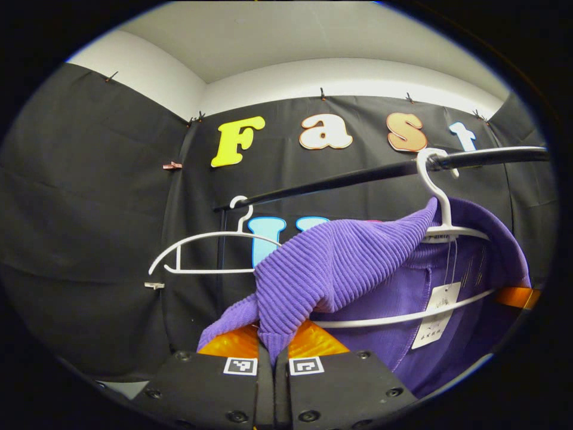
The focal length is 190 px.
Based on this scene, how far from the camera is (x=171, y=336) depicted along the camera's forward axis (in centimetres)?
70.4

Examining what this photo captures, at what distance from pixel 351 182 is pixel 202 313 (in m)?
0.880

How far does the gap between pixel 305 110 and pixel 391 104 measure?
0.454m

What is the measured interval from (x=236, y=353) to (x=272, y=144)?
0.849 meters

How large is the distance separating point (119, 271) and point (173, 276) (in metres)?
0.297

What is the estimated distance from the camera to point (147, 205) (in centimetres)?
74.1

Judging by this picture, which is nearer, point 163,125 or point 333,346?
point 333,346

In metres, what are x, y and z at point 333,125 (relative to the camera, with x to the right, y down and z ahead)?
(0.216, -0.446, 0.743)

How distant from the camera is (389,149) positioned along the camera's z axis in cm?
65.8

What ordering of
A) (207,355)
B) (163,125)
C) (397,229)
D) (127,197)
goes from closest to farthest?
(207,355) → (397,229) → (127,197) → (163,125)

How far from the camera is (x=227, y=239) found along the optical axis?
765mm

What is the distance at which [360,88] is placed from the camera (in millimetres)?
790

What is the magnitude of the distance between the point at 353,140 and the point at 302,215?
420 mm

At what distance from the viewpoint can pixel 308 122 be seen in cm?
77.9

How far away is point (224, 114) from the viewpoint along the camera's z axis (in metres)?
0.947

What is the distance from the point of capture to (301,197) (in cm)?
70.9

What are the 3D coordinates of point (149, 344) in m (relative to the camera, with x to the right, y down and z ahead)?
(-0.682, 0.755, 0.558)

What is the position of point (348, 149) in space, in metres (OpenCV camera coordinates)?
(0.253, -0.298, 0.703)

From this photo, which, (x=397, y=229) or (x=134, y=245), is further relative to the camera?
(x=134, y=245)

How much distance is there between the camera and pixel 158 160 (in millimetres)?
805

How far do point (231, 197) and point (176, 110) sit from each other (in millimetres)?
941

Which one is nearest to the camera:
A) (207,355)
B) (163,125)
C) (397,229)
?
(207,355)

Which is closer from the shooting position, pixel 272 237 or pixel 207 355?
pixel 207 355
